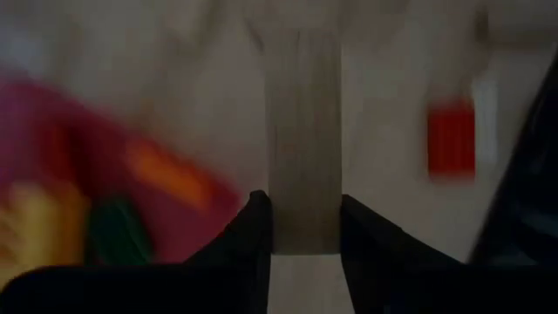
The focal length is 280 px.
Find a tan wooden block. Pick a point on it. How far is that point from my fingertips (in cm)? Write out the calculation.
Where the fingertips would meet: at (307, 208), depth ≈ 11.0 cm
Tan wooden block: at (300, 149), depth ≈ 9.8 cm
Ahead = object depth - fingertip depth = 9.8 - 11.0 = -1.2 cm
Right of the fingertips ≈ -0.3 cm
Down from the fingertips ≈ -2.2 cm
Straight-line distance = √(ahead² + right² + down²) = √((-1.2)² + (-0.3)² + (-2.2)²) = 2.5 cm
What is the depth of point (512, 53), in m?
0.263
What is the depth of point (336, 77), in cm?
9.8
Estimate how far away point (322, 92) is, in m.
0.098
